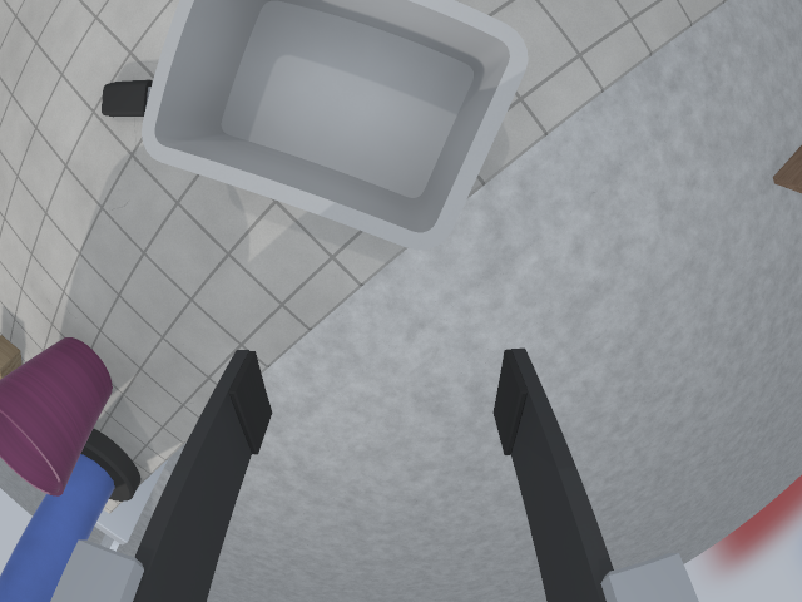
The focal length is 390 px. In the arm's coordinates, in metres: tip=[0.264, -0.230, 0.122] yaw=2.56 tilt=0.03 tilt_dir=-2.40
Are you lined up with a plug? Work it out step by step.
Plug: pixel (125, 98)
Where the gripper would land: (386, 264)
Gap right in the image ≈ -0.127 m
Gap up in the image ≈ 0.096 m
Image right, in the arm's axes = (cos(yaw), sin(yaw)) = (cos(2.56), sin(2.56)) = (-0.836, 0.549)
Image up, in the arm's axes = (-sin(yaw), cos(yaw)) = (-0.549, -0.836)
Move = gap right * image right + gap up * image up = -0.127 * (-0.836, 0.549) + 0.096 * (-0.549, -0.836) = (0.053, -0.150) m
Goal = tip + move = (0.264, -0.230) + (0.053, -0.150) = (0.317, -0.380) m
Length of the move = sqrt(0.053^2 + (-0.150)^2) = 0.159 m
Lined up (within 0.02 m)? 0.159 >= 0.02, so no
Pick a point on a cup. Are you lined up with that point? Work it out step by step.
Cup: pixel (52, 413)
Where the gripper would land: (386, 264)
Gap right in the image ≈ -0.200 m
Gap up in the image ≈ -0.058 m
Image right, in the arm's axes = (cos(yaw), sin(yaw)) = (cos(2.56), sin(2.56)) = (-0.836, 0.549)
Image up, in the arm's axes = (-sin(yaw), cos(yaw)) = (-0.549, -0.836)
Move = gap right * image right + gap up * image up = -0.200 * (-0.836, 0.549) + (-0.058) * (-0.549, -0.836) = (0.199, -0.061) m
Goal = tip + move = (0.264, -0.230) + (0.199, -0.061) = (0.463, -0.291) m
Length of the move = sqrt(0.199^2 + (-0.061)^2) = 0.208 m
Lined up (within 0.02 m)? 0.208 >= 0.02, so no
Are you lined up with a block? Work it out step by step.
Block: pixel (9, 356)
Where the gripper would land: (386, 264)
Gap right in the image ≈ -0.321 m
Gap up in the image ≈ -0.061 m
Image right, in the arm's axes = (cos(yaw), sin(yaw)) = (cos(2.56), sin(2.56)) = (-0.836, 0.549)
Image up, in the arm's axes = (-sin(yaw), cos(yaw)) = (-0.549, -0.836)
Move = gap right * image right + gap up * image up = -0.321 * (-0.836, 0.549) + (-0.061) * (-0.549, -0.836) = (0.302, -0.125) m
Goal = tip + move = (0.264, -0.230) + (0.302, -0.125) = (0.566, -0.355) m
Length of the move = sqrt(0.302^2 + (-0.125)^2) = 0.327 m
Lined up (within 0.02 m)? 0.327 >= 0.02, so no
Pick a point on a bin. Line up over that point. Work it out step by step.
Bin: pixel (337, 105)
Where the gripper would land: (386, 264)
Gap right in the image ≈ -0.020 m
Gap up in the image ≈ 0.076 m
Image right, in the arm's axes = (cos(yaw), sin(yaw)) = (cos(2.56), sin(2.56)) = (-0.836, 0.549)
Image up, in the arm's axes = (-sin(yaw), cos(yaw)) = (-0.549, -0.836)
Move = gap right * image right + gap up * image up = -0.020 * (-0.836, 0.549) + 0.076 * (-0.549, -0.836) = (-0.025, -0.075) m
Goal = tip + move = (0.264, -0.230) + (-0.025, -0.075) = (0.239, -0.305) m
Length of the move = sqrt((-0.025)^2 + (-0.075)^2) = 0.079 m
Lined up to begin with (within 0.02 m)? 0.079 >= 0.02, so no
